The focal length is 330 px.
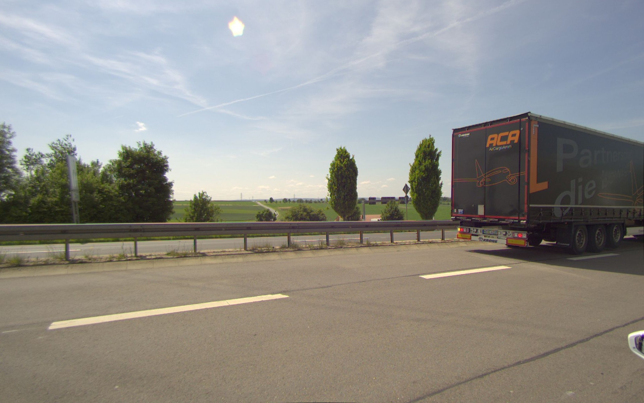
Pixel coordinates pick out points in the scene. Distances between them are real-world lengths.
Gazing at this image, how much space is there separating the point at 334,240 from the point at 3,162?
33662 millimetres

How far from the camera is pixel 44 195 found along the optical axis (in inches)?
1107

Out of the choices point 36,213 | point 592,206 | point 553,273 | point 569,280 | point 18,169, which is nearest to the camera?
point 569,280

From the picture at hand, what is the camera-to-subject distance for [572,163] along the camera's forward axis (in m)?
10.3

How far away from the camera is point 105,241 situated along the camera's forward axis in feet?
45.2

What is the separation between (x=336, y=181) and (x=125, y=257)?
24699 millimetres

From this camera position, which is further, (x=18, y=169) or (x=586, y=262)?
(x=18, y=169)

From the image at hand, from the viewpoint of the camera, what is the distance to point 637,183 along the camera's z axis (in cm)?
1293

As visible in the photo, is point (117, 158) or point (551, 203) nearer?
point (551, 203)

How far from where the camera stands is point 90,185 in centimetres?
3047

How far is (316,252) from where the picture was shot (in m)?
9.28

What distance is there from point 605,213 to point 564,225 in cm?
238

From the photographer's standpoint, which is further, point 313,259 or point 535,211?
point 535,211

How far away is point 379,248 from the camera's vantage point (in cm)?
1044

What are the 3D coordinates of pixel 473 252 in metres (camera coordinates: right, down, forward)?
(4.63, 1.44, 10.25)

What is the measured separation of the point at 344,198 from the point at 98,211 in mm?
22859

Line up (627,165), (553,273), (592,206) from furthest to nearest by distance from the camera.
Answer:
(627,165)
(592,206)
(553,273)

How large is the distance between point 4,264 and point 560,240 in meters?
14.3

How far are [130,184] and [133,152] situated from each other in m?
3.78

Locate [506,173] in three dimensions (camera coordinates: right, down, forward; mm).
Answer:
(5308, -848, 9641)

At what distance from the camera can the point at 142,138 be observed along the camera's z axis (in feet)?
120

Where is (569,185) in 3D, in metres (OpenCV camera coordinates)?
(7.63, -0.55, 10.30)

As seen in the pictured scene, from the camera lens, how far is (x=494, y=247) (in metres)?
11.5
